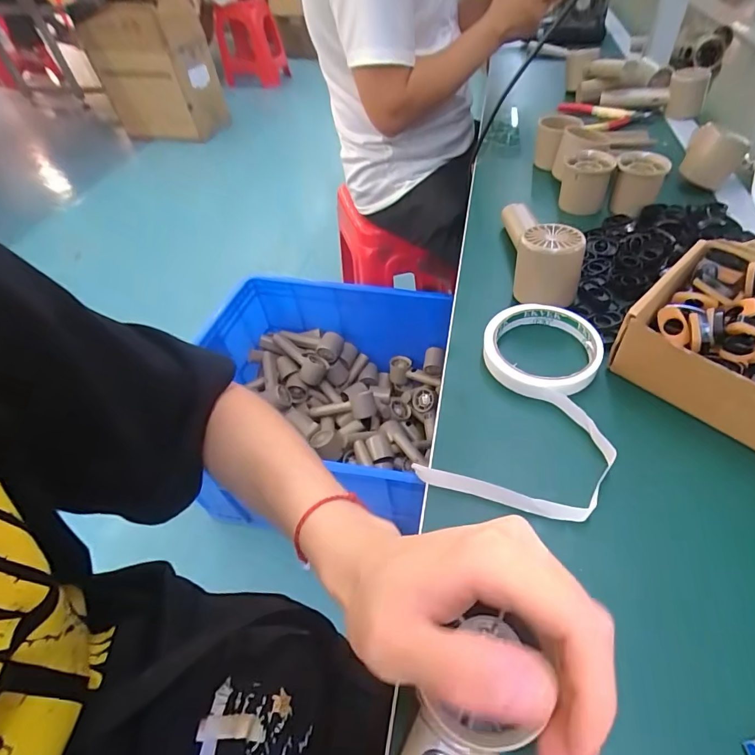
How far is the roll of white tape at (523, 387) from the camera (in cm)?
31.6
